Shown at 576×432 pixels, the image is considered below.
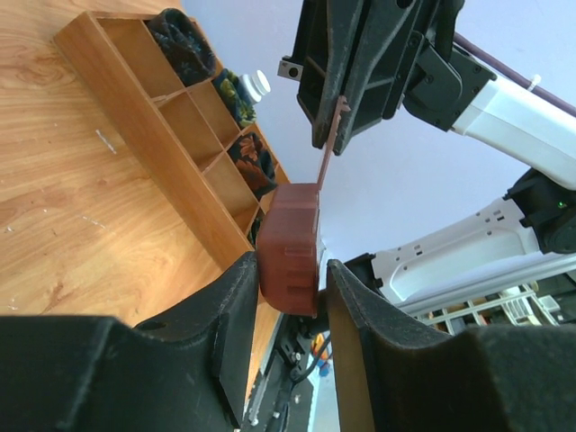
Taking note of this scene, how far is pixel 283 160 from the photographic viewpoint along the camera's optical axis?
2.605ft

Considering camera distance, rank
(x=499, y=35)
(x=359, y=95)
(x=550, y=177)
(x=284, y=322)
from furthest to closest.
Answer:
(x=499, y=35) → (x=284, y=322) → (x=550, y=177) → (x=359, y=95)

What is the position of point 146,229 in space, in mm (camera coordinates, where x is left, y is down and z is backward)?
(139, 10, -332)

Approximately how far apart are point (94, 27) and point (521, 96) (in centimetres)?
37.5

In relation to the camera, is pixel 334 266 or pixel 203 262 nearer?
pixel 334 266

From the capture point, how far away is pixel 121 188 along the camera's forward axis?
12.73 inches

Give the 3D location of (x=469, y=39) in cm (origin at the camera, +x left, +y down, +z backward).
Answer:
(-32.0, -32.8, -63.3)

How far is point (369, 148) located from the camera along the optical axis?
751 millimetres

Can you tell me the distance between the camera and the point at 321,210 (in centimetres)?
82.3

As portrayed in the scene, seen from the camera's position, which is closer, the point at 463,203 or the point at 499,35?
the point at 499,35

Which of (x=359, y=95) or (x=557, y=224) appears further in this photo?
(x=557, y=224)

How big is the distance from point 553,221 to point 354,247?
1.593 ft

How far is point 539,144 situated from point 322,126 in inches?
11.32

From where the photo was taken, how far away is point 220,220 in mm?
384

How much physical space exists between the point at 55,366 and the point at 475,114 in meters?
0.34

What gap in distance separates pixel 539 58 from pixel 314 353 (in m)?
0.65

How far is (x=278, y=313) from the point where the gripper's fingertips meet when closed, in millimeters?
375

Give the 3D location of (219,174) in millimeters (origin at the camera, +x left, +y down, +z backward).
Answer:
(95, -58, -450)

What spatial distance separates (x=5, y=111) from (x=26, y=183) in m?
0.06

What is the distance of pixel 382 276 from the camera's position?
1.581 feet

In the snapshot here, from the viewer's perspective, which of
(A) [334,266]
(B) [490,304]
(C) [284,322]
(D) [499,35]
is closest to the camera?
(A) [334,266]

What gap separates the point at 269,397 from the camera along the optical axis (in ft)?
1.34

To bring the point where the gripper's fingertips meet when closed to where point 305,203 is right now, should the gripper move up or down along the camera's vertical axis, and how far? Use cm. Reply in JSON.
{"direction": "up", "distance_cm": 2.5}

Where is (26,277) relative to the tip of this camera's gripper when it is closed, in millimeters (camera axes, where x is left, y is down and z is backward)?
(168, 18, -71)

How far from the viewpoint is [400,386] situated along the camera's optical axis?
0.05 metres

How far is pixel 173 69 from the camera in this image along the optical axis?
396mm

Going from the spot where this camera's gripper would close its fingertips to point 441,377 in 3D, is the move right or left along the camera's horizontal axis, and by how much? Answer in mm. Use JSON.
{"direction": "right", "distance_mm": 18}
